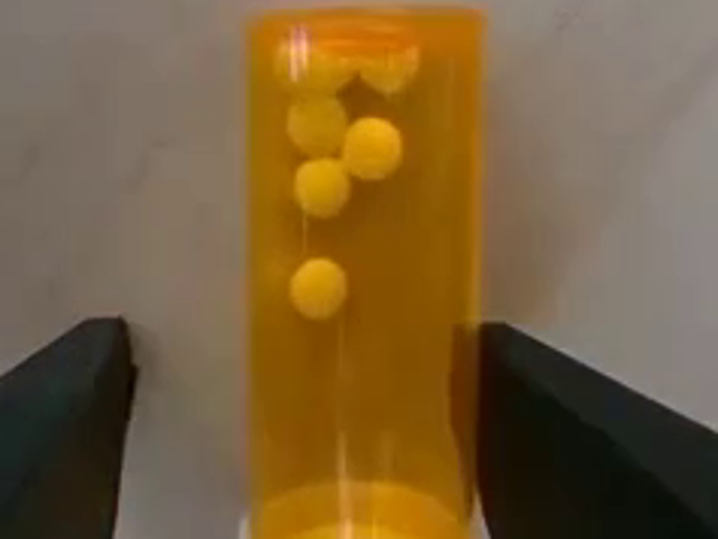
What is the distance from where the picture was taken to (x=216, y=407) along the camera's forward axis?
0.11m

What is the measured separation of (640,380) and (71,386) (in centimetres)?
7.5

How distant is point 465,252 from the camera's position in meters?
0.10

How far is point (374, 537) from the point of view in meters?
0.10

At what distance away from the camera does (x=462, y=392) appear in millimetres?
103

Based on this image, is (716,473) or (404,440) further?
(404,440)

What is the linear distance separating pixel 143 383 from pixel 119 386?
0.039 feet

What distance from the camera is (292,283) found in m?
0.10

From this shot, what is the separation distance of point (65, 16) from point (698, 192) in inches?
3.01

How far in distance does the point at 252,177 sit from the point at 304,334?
0.02m

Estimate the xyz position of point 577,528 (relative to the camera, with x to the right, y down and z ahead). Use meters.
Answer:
(0.017, 0.021, 0.085)

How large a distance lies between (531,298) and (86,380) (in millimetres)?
57

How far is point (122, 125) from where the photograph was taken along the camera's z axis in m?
0.10

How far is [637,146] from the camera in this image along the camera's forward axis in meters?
0.12

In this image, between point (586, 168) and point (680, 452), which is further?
point (586, 168)

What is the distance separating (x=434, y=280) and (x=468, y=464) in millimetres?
20

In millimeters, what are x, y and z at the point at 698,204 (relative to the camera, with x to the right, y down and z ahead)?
(40, -8, 123)

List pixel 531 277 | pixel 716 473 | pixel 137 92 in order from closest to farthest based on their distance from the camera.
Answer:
pixel 716 473 < pixel 137 92 < pixel 531 277

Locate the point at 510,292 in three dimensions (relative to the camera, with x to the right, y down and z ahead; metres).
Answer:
(0.017, 0.002, 0.120)

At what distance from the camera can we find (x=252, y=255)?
0.330 ft

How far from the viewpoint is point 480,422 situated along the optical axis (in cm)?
10.4

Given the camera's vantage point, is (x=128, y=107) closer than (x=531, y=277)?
Yes

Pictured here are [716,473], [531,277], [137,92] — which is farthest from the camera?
[531,277]
